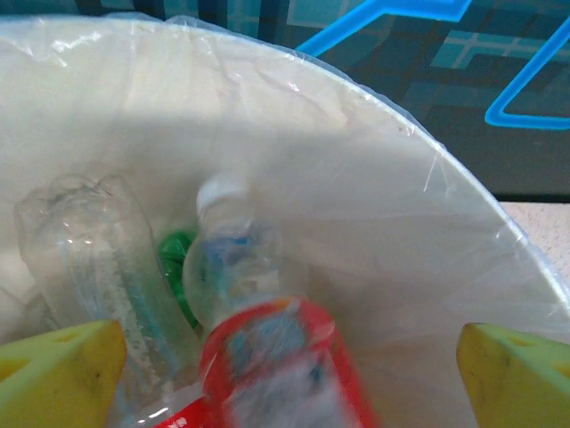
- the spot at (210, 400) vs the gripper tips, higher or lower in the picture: lower
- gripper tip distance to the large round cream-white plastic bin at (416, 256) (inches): 3
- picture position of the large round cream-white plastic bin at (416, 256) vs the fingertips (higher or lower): higher
